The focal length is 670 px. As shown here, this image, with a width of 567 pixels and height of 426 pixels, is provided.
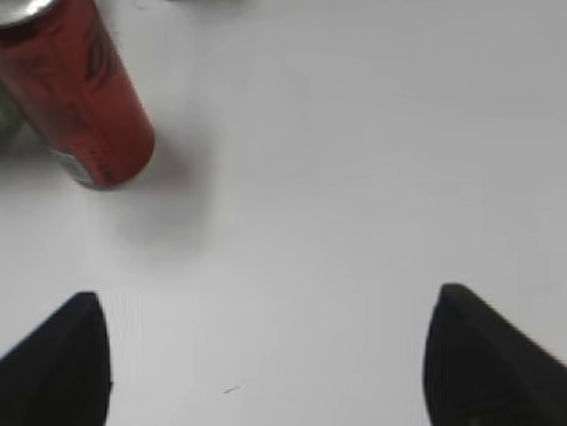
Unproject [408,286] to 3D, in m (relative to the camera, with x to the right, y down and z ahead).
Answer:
(0.065, 0.038, 0.347)

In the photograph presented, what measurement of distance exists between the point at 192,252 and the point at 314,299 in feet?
0.233

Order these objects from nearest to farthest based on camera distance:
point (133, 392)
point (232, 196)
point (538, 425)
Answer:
point (538, 425)
point (133, 392)
point (232, 196)

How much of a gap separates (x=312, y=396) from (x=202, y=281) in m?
0.083

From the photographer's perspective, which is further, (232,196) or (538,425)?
(232,196)

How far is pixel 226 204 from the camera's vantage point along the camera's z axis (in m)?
0.374

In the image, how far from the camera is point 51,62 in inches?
11.14

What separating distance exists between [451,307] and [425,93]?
30.1 cm

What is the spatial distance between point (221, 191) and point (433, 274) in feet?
0.408

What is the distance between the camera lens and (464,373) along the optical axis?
101mm

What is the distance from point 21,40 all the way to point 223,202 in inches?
5.63

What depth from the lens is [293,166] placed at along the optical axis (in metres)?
0.380

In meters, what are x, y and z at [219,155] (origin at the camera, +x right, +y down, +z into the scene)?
(-0.037, -0.033, 0.386)

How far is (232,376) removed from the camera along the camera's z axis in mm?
338

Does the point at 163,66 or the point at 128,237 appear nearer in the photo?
the point at 128,237

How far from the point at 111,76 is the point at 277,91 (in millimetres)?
114

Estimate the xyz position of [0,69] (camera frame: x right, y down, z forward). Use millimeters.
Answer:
(-120, -61, 286)

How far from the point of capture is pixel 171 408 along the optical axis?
33.4 cm

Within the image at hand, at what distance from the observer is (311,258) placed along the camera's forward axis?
0.358m

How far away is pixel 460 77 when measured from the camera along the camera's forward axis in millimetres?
394

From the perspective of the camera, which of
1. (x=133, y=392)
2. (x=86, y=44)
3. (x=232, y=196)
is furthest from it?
(x=232, y=196)

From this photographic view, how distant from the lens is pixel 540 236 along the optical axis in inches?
13.89
